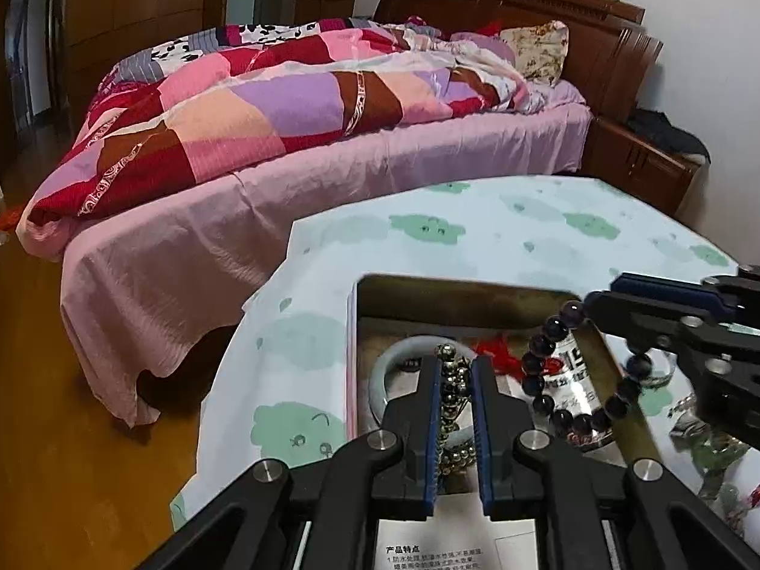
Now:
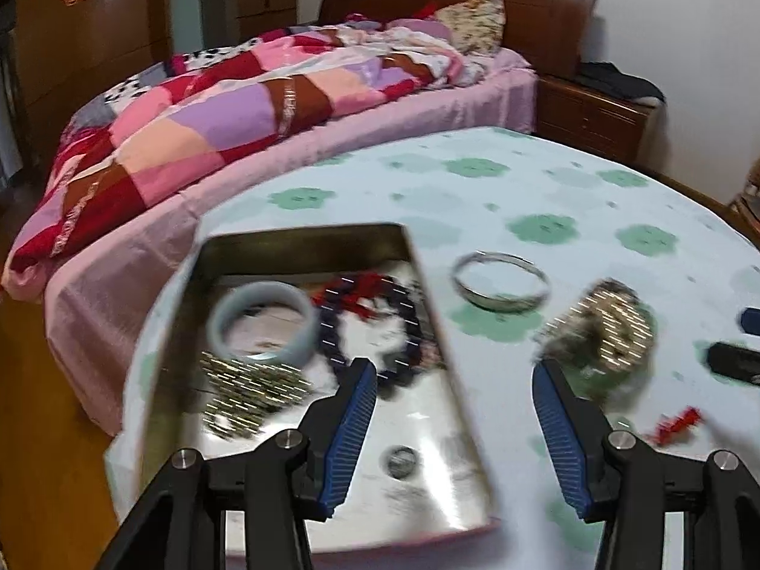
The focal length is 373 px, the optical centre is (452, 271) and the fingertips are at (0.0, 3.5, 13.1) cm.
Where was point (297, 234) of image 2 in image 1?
[468, 288]
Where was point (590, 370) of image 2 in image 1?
[721, 448]
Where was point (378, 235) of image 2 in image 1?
[547, 299]
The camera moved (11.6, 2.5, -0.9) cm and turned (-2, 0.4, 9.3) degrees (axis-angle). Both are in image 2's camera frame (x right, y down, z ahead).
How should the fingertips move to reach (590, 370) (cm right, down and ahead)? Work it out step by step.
Match in image 1: (721, 448)
Lens distortion: too large to triangulate
Depth by eye: about 19.6 cm
Right of the camera: about 7.8 cm
Down from the camera: about 5.6 cm
Offset = (right, down, depth) - fingertips = (7.8, 5.6, 19.6) - (0.0, 3.5, 13.1) = (7.8, 2.1, 6.5) cm
Between the fingers? no
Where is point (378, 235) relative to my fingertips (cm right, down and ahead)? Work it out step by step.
Match in image 1: (547, 299)
Lens distortion: small
With the camera's turn undone = (547, 299) rotated by (2, -0.4, -9.3) degrees = (546, 271)
Parallax in x = 546 - 378 = 168 px
Pixels from centre = 546 - 452 = 94 px
Depth = (focal length * move right - pixels from centre * move ahead) / parallax = (373 * 11.6 - 94 * (-0.9)) / 168 = (4326.8 - (-84.6)) / 168 = 4411.4 / 168 = 26.3 cm
Right of the camera = (x - centre x) * depth / focal length = (378 - 452) * 26.3 / 373 = -5.2 cm
Down from the camera = (y - centre y) * depth / focal length = (235 - 271) * 26.3 / 373 = -2.5 cm
Offset = (right, down, depth) - fingertips = (-5.2, -2.5, 26.3) - (0.0, 3.5, 13.1) = (-5.2, -6.0, 13.2) cm
Between the fingers? no
